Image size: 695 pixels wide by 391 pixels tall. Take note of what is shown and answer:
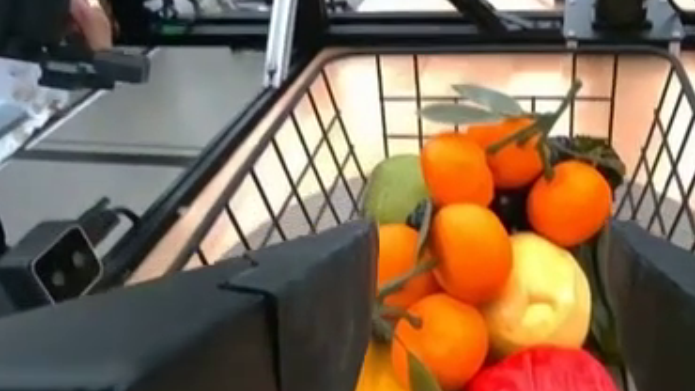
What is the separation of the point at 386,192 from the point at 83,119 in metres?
2.432

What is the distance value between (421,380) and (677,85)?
45.0 centimetres

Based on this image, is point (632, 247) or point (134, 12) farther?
point (134, 12)

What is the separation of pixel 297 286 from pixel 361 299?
0.024 metres

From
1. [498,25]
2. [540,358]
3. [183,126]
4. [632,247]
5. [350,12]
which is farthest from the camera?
[183,126]

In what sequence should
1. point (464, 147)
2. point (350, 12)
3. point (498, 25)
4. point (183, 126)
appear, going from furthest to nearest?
point (183, 126), point (350, 12), point (498, 25), point (464, 147)

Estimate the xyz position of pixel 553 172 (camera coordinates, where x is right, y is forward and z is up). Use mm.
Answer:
(106, 306, 12)

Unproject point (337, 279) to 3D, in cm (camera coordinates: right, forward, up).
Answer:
(-0.1, 8.5, -1.1)

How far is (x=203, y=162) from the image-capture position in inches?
21.98

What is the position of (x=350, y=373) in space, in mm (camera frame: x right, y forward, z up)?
(1, 89, -25)

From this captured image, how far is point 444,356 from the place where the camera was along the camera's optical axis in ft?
0.816

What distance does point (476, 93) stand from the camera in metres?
0.336

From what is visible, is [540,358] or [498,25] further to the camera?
[498,25]

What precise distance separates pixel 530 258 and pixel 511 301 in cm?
2.4

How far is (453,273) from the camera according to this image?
0.258m

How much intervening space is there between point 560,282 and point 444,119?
3.77 inches

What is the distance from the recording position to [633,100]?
543 millimetres

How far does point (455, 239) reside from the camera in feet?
0.845

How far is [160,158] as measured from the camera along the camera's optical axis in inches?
86.27

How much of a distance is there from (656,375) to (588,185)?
0.741 feet

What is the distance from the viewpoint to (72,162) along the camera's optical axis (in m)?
2.247

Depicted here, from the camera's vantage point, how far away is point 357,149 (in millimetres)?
544

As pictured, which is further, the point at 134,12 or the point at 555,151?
the point at 134,12
